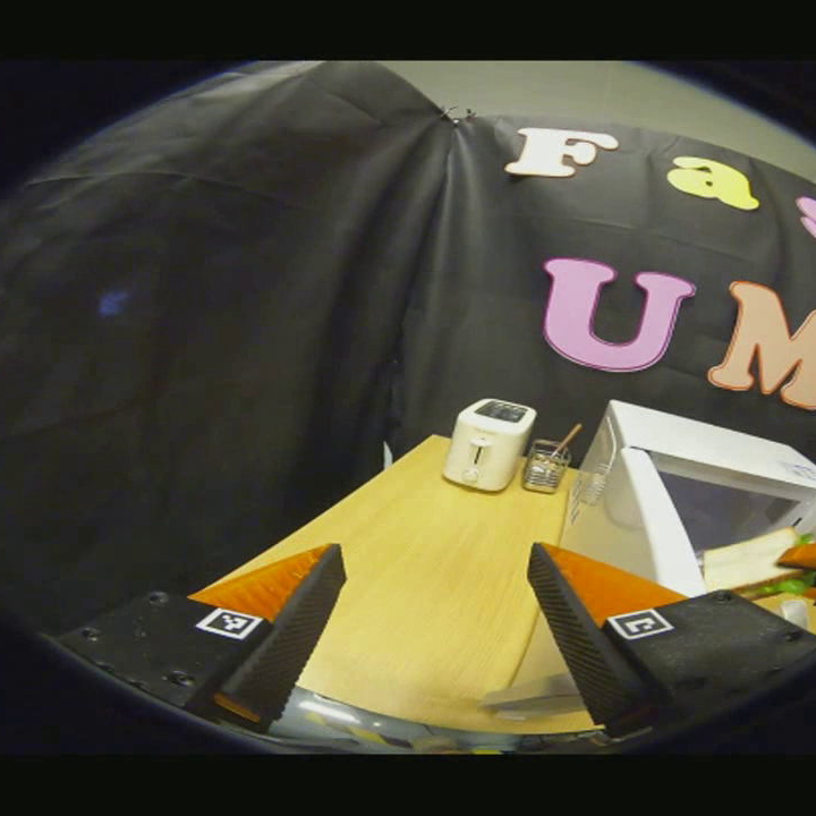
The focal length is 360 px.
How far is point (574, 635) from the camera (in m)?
0.085
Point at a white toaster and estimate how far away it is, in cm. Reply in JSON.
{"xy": [489, 444], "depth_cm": 61.3}
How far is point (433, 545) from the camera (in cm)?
49.5
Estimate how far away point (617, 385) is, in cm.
71.4
